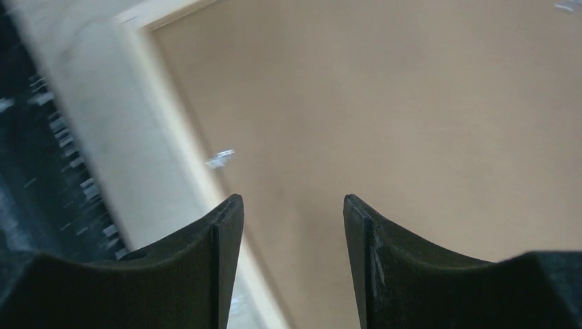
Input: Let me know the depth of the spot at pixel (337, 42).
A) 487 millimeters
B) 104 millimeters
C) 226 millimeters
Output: C) 226 millimeters
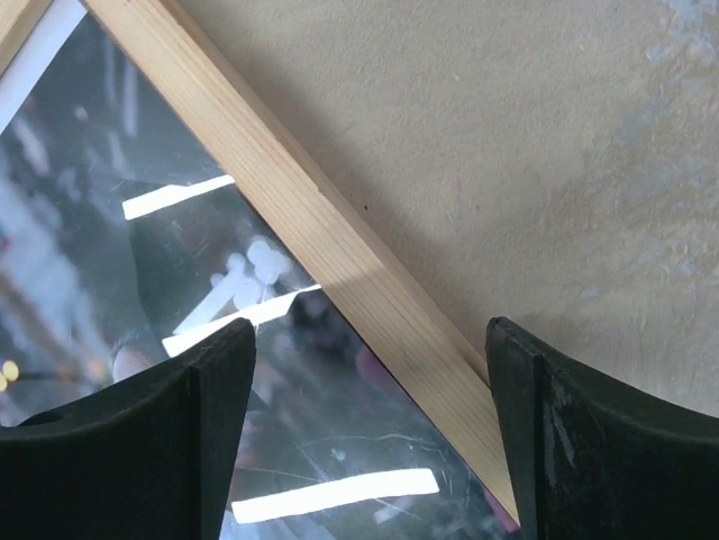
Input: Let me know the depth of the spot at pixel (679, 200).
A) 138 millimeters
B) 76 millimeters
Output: A) 138 millimeters
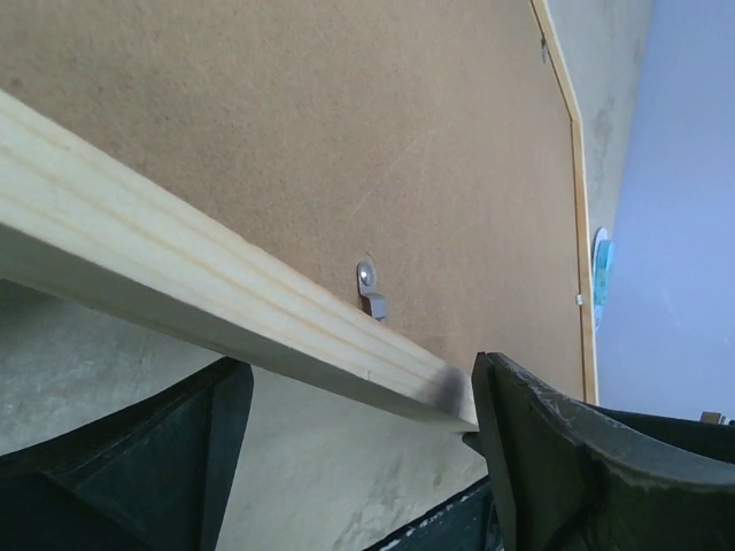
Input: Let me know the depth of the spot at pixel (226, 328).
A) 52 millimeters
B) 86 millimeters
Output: B) 86 millimeters
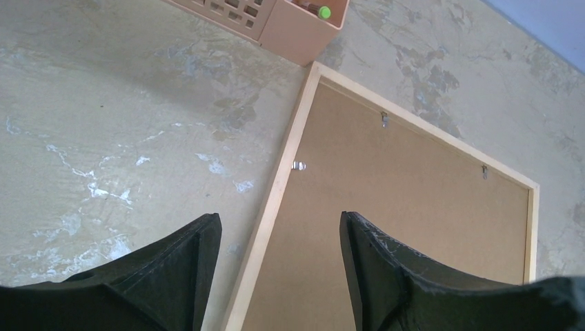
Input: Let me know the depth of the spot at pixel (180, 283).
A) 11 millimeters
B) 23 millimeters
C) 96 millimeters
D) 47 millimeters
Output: C) 96 millimeters
